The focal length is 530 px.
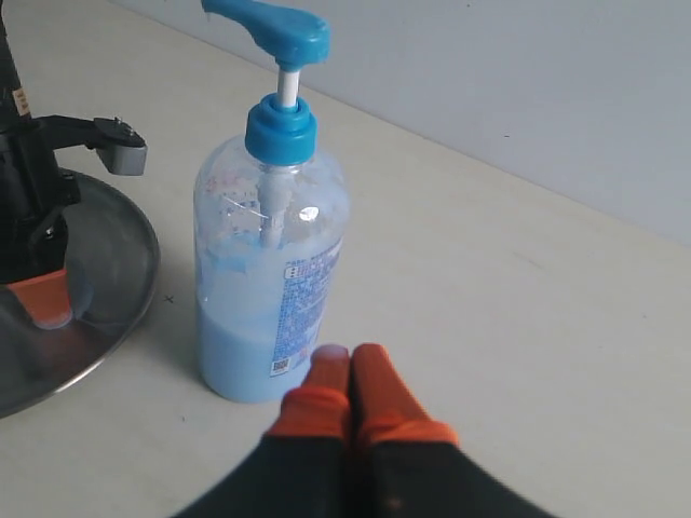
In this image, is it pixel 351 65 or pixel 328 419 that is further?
pixel 351 65

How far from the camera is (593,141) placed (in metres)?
0.569

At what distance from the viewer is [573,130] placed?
57.1cm

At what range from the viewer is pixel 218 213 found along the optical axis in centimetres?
26.9

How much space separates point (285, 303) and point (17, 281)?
170mm

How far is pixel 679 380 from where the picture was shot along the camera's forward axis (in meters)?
0.458

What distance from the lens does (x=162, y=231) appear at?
0.477m

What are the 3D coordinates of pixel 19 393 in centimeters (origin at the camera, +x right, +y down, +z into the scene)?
(-21.3, 10.2, 35.3)

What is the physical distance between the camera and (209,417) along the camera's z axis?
0.365m

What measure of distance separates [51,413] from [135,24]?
575 millimetres

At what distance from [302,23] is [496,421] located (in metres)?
0.316

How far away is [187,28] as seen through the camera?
73.9 centimetres

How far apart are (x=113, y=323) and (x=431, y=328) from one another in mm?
251

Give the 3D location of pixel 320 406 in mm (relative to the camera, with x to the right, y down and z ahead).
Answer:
(-4, 28, 89)

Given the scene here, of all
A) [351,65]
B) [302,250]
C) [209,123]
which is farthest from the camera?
[351,65]

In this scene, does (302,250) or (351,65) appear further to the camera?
(351,65)

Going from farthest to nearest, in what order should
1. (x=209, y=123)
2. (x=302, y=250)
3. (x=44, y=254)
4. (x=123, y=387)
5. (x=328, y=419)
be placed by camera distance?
(x=209, y=123) > (x=123, y=387) > (x=44, y=254) > (x=302, y=250) > (x=328, y=419)

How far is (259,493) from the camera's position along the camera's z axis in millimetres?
66

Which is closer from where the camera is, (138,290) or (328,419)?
(328,419)

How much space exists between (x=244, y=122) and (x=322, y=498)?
589 mm

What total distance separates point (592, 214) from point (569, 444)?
29.9 cm

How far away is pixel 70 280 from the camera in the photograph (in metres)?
0.415

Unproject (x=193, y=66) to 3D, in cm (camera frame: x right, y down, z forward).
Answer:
(-19.3, -22.1, 68.7)
